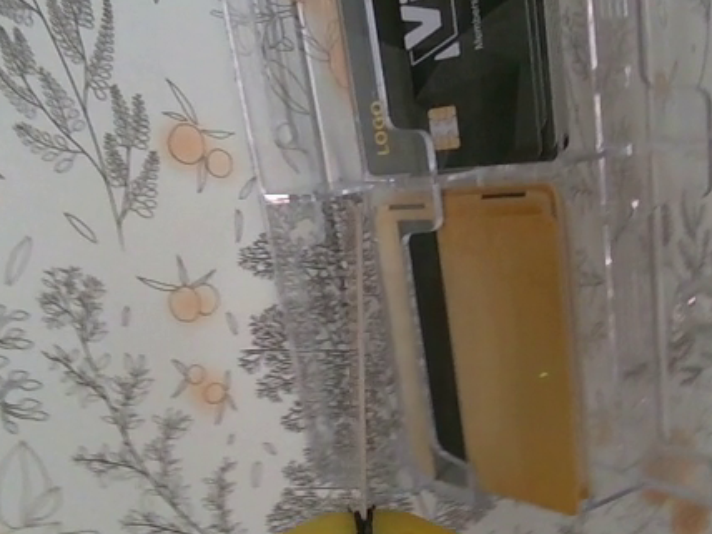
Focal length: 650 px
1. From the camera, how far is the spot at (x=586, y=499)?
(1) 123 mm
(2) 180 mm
(2)
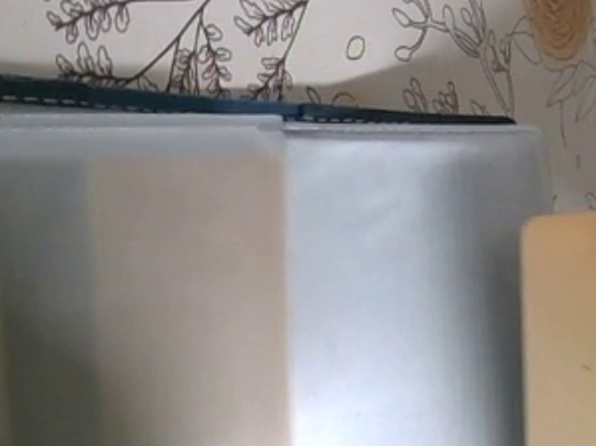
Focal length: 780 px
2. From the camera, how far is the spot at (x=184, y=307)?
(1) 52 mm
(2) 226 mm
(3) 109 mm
(3)
